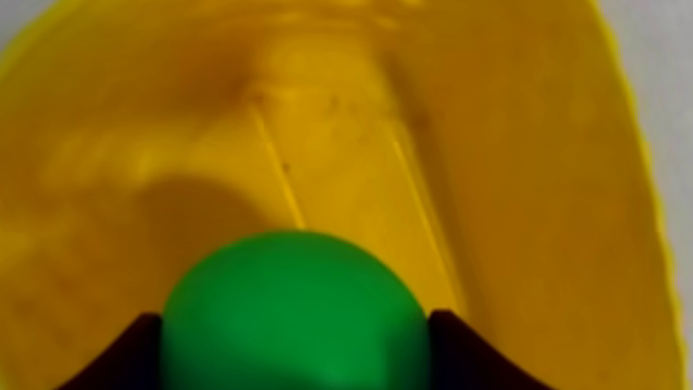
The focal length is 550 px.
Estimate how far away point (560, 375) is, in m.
0.18
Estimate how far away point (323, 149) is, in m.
0.21
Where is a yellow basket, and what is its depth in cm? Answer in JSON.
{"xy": [373, 101], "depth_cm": 20.3}
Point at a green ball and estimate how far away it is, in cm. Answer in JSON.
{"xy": [294, 338], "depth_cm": 11.3}
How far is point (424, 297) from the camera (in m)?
0.22
